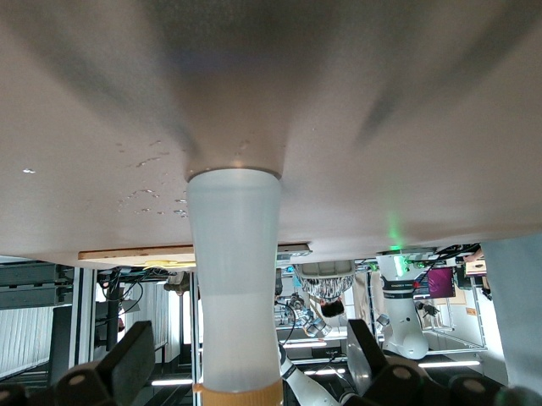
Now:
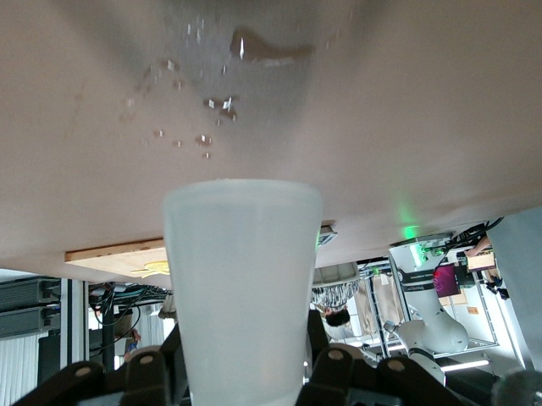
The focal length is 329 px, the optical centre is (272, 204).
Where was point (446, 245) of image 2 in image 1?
[429, 259]
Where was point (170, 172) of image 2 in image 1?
[159, 222]
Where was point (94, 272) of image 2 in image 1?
[103, 264]
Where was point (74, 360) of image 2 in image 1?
[81, 331]
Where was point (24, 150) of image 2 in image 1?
[53, 215]
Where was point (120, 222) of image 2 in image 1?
[123, 239]
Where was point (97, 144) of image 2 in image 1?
[104, 213]
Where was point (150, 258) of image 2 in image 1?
[149, 259]
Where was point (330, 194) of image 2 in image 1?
[297, 230]
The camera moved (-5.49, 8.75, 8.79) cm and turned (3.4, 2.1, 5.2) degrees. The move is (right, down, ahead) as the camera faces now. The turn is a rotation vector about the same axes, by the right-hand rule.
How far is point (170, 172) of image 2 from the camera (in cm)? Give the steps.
Match in image 1: (159, 222)
Lens distortion: small
Without the rotation = (159, 222) rotated by (-3.4, -2.1, -5.2) degrees = (148, 253)
Disparity in y = 253 − 172 = 81 px
Pixels from centre = 253 − 204 = 49 px
Depth = (focal length × move down − pixels from centre × move ahead) / disparity = (329 × 8.75 − 49 × 8.79) / 81 = (2878.75 − 430.71) / 81 = 2448.04 / 81 = 30.2 cm
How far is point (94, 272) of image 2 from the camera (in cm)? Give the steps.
Match in image 1: (103, 264)
Lens distortion: small
Without the rotation = (103, 264) rotated by (-3.4, -2.1, -5.2) degrees = (92, 302)
Disparity in y = 302 − 272 = 30 px
Pixels from centre = 302 − 204 = 98 px
Depth = (focal length × move down − pixels from centre × move ahead) / disparity = (329 × 8.75 − 98 × 8.79) / 30 = (2878.75 − 861.42) / 30 = 2017.33 / 30 = 67.2 cm
